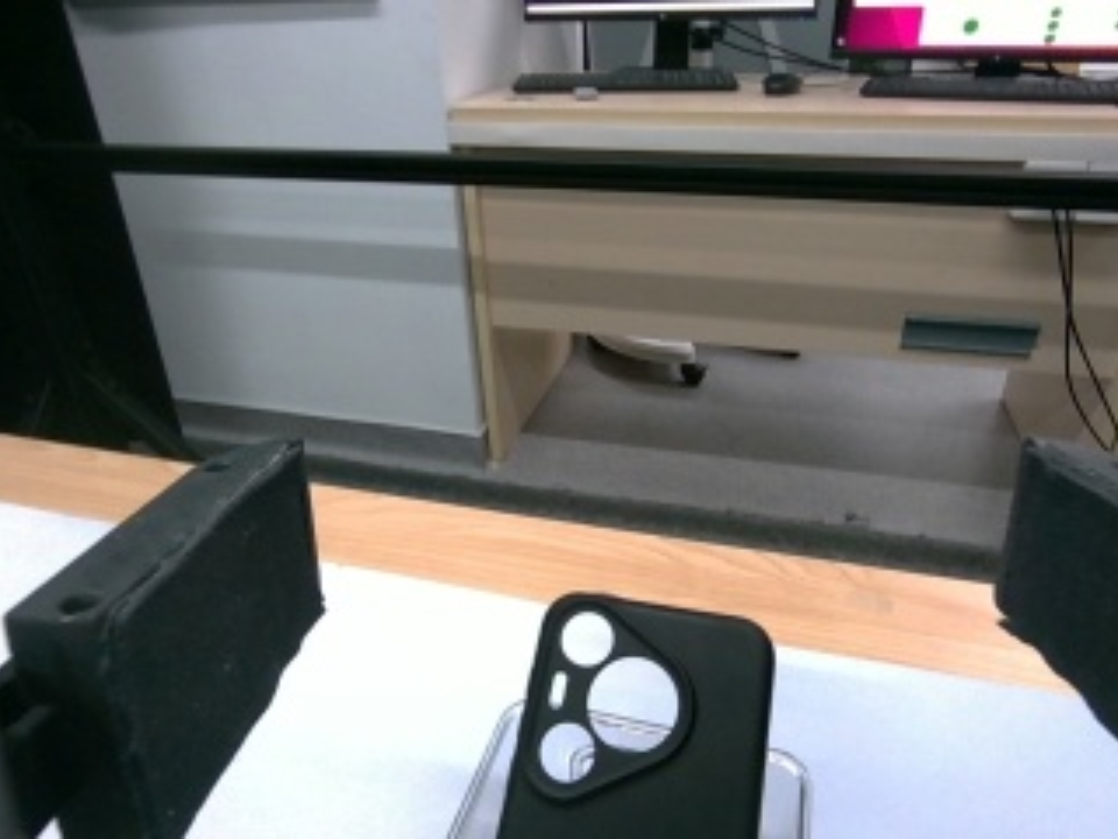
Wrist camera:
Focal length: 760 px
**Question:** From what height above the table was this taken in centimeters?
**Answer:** 30.0 cm

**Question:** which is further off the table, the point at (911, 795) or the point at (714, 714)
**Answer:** The point at (714, 714)

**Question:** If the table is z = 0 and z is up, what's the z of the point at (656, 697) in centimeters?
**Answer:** 9.3 cm

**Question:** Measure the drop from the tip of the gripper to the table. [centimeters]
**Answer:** 23.2 cm

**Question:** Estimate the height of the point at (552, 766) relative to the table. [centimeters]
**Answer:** 8.1 cm

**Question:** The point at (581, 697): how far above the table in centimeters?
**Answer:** 9.1 cm

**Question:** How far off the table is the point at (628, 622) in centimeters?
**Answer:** 10.4 cm

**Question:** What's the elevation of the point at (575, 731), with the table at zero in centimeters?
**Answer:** 8.6 cm

